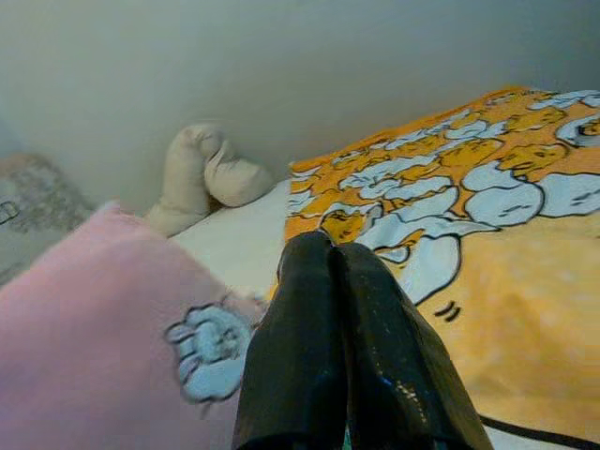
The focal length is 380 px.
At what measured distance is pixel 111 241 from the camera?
0.338 m

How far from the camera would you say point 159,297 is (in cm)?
30.8

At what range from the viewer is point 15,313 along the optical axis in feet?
0.870

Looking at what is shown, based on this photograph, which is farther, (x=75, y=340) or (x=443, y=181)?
(x=443, y=181)

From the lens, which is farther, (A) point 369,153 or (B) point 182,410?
(A) point 369,153

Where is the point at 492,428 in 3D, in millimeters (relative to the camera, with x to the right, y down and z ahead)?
(131, 140, 259)

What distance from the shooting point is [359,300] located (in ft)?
0.224

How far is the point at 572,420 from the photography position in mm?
225

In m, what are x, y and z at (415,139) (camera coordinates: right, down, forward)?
(0.332, -0.237, 1.089)

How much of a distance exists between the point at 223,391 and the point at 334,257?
22.8cm

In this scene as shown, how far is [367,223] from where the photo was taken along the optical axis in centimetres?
67.4

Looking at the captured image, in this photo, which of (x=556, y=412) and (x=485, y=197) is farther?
(x=485, y=197)

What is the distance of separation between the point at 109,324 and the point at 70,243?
10.1 centimetres

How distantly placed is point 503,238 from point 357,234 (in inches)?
12.73

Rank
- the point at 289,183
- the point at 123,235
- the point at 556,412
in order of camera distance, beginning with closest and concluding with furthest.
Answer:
the point at 556,412 → the point at 123,235 → the point at 289,183

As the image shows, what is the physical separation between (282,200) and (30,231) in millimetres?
814

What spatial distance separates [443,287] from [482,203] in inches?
10.85

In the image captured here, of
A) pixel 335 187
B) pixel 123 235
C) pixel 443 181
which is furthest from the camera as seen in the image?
pixel 335 187

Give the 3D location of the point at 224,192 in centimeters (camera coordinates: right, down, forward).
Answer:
(-24.0, -9.4, 122.9)

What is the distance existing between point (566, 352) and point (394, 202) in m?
0.502

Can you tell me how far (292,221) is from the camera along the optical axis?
86.3 centimetres

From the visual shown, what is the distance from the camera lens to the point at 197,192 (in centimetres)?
126.5

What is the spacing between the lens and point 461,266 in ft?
1.180
